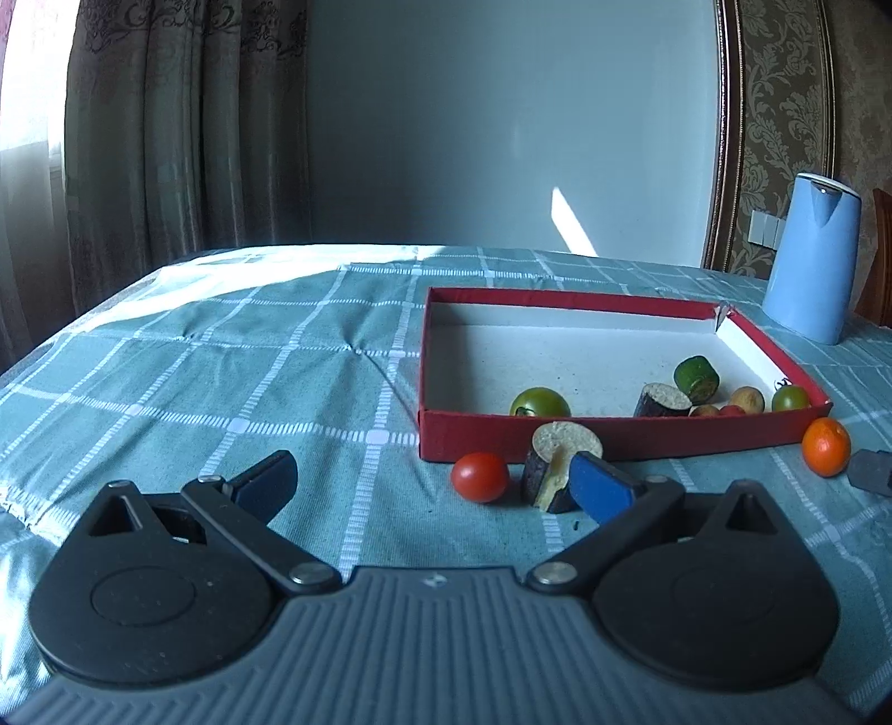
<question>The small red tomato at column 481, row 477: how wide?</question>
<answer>1.1 inches.</answer>
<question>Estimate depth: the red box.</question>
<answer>13.1 inches.</answer>
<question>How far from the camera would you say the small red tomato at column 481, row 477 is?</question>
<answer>7.1 inches.</answer>
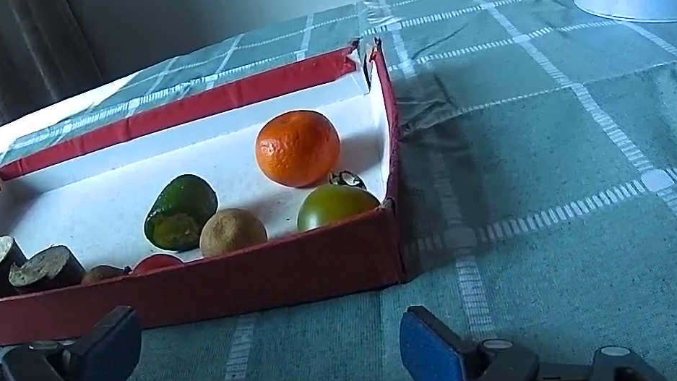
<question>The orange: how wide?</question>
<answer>1.7 inches.</answer>
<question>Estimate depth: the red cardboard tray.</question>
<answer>14.7 inches.</answer>
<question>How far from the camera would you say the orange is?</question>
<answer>10.4 inches.</answer>
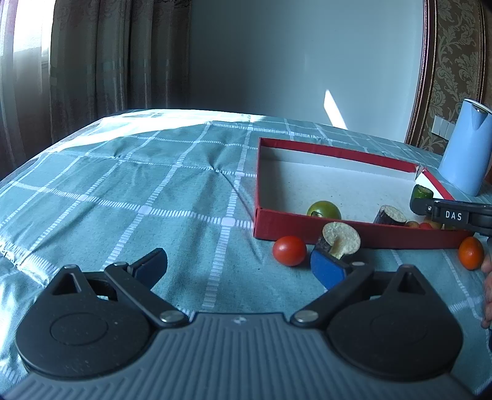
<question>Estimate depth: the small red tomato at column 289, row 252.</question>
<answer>6.6 inches.</answer>
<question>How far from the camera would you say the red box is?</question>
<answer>12.2 inches.</answer>
